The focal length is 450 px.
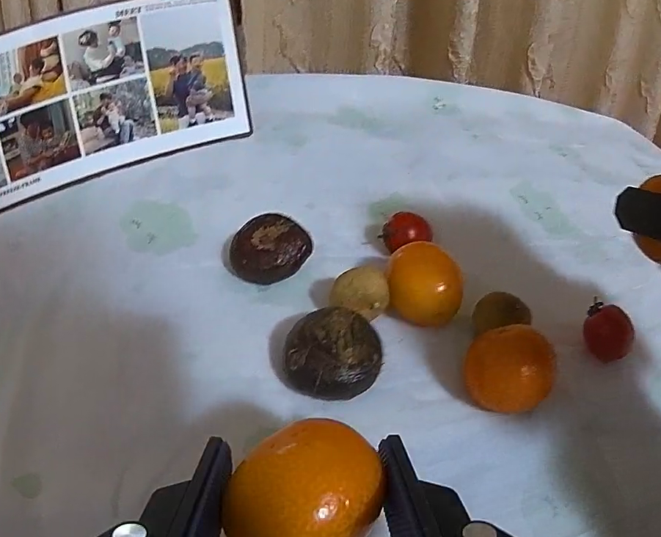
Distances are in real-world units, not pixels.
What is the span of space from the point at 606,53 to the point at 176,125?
83.8 cm

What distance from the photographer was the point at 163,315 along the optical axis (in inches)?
8.15

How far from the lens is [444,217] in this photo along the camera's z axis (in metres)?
0.292

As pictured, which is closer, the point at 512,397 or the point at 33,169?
the point at 512,397

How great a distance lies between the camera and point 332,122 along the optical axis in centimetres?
41.4

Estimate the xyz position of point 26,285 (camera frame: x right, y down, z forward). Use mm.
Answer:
(-176, 4, 220)

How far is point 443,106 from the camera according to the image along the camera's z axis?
0.479m

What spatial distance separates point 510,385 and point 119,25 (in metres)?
0.362

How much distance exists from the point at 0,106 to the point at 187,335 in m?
0.253

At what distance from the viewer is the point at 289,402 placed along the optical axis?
17.3 cm

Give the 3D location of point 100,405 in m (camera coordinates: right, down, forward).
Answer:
(-0.095, 0.054, 0.163)

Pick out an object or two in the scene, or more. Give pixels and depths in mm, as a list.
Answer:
- worktop (16,363): 176 mm

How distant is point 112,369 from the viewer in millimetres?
179

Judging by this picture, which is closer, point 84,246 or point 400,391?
point 400,391

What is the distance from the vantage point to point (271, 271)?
0.221 metres

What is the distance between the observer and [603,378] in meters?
0.191

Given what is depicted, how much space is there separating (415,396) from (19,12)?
2.122 feet

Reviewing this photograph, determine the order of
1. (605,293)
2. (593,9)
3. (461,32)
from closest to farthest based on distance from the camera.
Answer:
(605,293), (461,32), (593,9)
